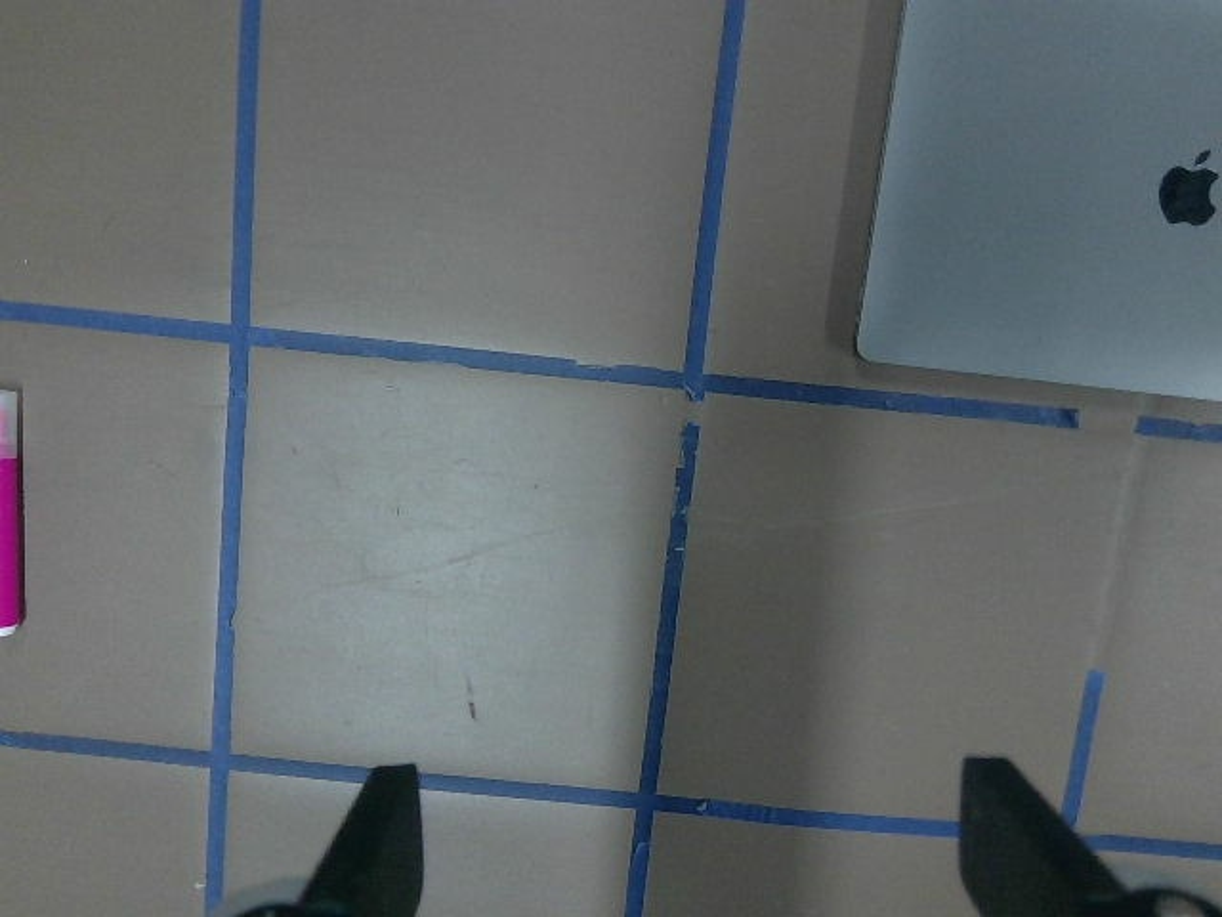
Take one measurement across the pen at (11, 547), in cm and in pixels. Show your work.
True size ≈ 13.1 cm
Edges: (11, 392), (11, 633)
Size in pixels = 633 − 392 = 241 px
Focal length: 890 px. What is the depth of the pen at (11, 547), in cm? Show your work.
Depth = focal length × true size / size in pixels = 890 × 13.1 / 241 = 48.4 cm
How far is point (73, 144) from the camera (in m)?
0.45
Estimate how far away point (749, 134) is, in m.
0.45
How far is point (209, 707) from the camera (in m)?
0.50
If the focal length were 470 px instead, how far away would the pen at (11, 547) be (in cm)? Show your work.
Depth = focal length × true size / size in pixels = 470 × 13.1 / 241 = 25.5 cm
